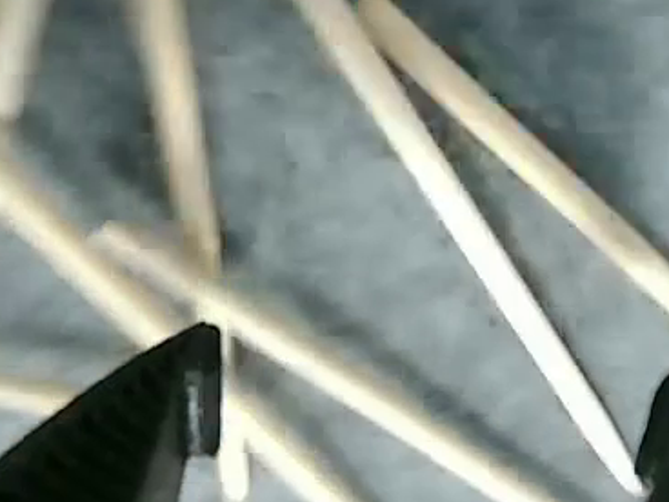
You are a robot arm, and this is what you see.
Depth to the spot at (x=480, y=486), please. A rough figure will do. 161 mm.
Estimate depth: the spot at (x=628, y=441). A rough figure will do. 158 mm.
Is the distance from the camera to the loose chopsticks located at (x=166, y=82) smaller than the distance from the camera to the spot at (x=546, y=475)? True or false? True.
